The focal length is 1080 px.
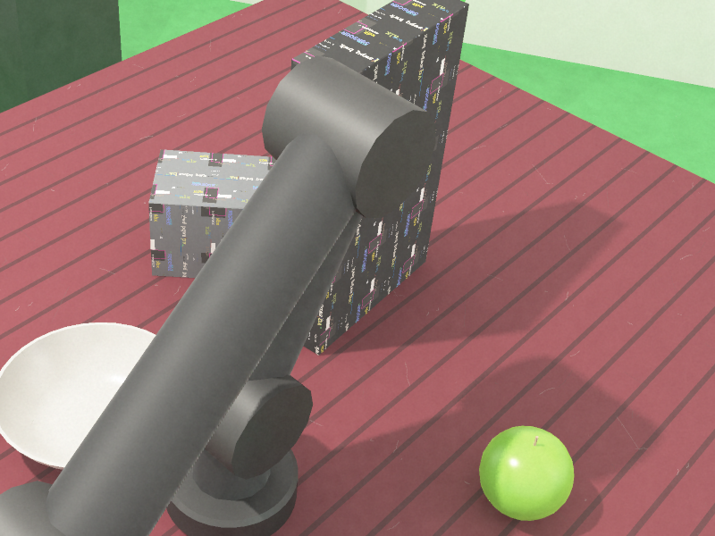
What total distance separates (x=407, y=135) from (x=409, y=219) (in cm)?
35.0

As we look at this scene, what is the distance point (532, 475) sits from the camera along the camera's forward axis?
2.947 ft

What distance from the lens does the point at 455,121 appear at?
1419mm

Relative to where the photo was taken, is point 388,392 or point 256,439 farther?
point 388,392

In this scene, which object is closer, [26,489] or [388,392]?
[26,489]

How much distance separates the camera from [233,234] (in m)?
0.728

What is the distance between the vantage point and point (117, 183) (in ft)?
4.121

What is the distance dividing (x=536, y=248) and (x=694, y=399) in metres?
0.256

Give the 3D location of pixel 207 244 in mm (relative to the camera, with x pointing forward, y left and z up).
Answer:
(1114, 154, 24)

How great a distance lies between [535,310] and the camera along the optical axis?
3.784ft

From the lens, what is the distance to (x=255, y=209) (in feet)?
2.409

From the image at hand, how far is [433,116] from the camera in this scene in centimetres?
104.2

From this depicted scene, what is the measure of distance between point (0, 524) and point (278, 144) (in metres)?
0.322

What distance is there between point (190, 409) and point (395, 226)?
455 millimetres

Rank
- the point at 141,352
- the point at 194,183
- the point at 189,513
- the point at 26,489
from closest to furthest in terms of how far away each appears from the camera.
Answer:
the point at 26,489 → the point at 189,513 → the point at 141,352 → the point at 194,183

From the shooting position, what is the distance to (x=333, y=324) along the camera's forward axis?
3.511 feet

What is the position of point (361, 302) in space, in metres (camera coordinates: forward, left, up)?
(1.102, -0.004, -0.035)

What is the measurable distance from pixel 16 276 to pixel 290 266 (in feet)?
1.665

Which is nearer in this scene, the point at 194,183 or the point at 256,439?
the point at 256,439

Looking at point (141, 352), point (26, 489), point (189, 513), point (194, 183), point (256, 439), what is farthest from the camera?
point (194, 183)

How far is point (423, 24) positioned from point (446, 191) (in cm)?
37.0

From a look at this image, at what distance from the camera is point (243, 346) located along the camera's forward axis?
69.7 cm

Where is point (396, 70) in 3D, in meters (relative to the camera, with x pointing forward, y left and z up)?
(0.935, -0.034, 0.171)
